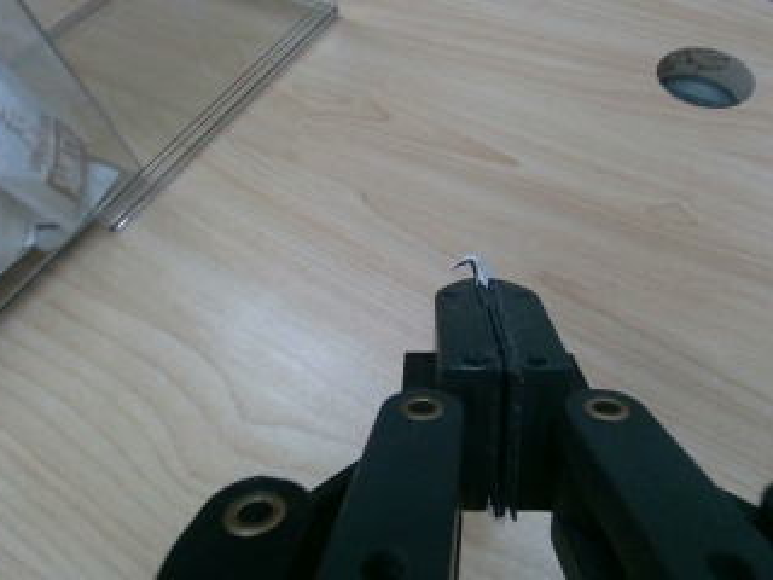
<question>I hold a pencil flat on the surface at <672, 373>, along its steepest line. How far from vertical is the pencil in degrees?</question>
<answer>about 90 deg</answer>
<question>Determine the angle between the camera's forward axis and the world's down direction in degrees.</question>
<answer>about 31 deg</answer>
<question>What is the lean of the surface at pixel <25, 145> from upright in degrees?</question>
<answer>about 24 deg</answer>
